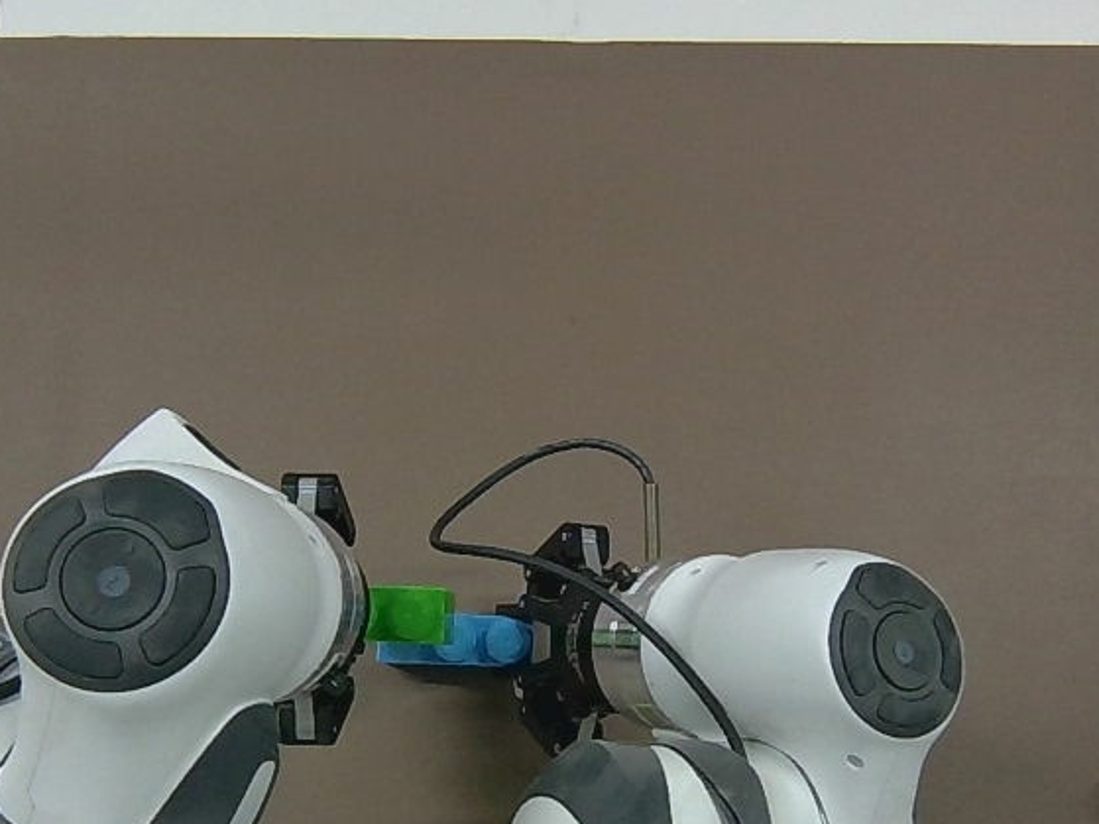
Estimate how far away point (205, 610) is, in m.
0.41
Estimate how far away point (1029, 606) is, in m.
0.86
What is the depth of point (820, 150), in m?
0.89
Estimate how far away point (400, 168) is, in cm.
89.1
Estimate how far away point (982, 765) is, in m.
0.85
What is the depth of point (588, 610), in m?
0.69
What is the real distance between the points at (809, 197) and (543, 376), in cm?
21.2
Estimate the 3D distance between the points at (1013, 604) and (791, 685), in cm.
37.6
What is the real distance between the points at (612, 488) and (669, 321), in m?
0.12
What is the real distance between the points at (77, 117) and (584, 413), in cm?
39.1
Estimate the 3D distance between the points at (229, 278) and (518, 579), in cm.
27.7
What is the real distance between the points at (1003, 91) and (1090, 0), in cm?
9.1
